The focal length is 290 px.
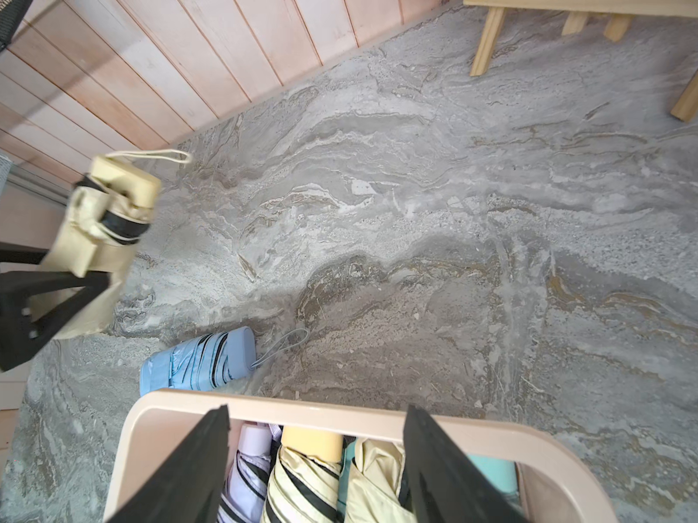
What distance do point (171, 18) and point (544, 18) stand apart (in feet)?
1.60

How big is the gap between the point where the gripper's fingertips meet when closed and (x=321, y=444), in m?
0.17

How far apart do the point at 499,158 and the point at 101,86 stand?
2.045ft

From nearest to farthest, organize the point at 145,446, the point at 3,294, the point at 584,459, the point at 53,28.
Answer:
the point at 3,294
the point at 145,446
the point at 584,459
the point at 53,28

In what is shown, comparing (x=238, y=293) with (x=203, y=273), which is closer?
(x=238, y=293)

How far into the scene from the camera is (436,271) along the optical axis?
0.32 meters

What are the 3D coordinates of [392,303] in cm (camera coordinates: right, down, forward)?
(4.5, 4.3, 32.4)

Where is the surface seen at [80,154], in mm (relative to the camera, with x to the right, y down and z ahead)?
(-576, -213, 566)

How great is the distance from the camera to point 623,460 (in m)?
0.24

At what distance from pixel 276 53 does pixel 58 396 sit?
663 millimetres

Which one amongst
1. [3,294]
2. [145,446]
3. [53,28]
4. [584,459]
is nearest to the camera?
[3,294]

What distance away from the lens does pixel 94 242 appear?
0.23m

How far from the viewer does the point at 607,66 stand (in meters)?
0.33

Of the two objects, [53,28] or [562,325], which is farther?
[53,28]

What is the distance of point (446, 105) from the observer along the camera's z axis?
37.5 cm

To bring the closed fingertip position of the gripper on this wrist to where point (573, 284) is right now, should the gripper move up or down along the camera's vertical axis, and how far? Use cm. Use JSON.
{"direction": "up", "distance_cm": 3.1}

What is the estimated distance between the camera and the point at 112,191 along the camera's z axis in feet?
0.76

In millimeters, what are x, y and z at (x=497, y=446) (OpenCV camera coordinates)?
(68, 80, 145)

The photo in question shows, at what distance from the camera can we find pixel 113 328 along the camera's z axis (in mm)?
466

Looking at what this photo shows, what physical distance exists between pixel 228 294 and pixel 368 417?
0.30 m

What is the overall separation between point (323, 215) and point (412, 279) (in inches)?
5.53

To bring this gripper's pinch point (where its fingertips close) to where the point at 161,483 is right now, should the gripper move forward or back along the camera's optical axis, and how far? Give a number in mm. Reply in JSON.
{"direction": "back", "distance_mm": 36}

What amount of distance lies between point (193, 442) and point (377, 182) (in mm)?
340

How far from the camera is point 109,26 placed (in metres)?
0.39

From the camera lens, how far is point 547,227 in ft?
0.98

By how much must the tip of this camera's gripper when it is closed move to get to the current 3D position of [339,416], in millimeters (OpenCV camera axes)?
(3, 33, 75)

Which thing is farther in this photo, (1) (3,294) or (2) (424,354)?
(2) (424,354)
